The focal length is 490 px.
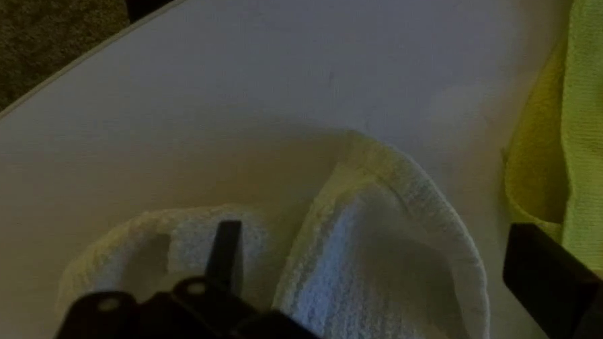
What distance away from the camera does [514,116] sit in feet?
0.743

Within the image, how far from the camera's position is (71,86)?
212mm

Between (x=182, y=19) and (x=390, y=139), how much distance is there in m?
0.105

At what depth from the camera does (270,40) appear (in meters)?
0.215

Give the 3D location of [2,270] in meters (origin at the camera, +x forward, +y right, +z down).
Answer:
(0.221, -0.137, 0.046)

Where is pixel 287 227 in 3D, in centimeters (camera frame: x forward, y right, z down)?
(22.6, -0.7, 2.6)

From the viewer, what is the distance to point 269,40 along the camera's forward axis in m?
0.215

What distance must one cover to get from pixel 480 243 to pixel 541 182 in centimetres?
3.8

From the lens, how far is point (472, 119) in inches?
8.87

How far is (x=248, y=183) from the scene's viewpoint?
0.223 m

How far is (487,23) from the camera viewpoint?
0.719ft

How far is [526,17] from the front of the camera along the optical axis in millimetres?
220

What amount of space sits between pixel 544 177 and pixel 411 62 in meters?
0.080

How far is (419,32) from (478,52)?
0.028 metres
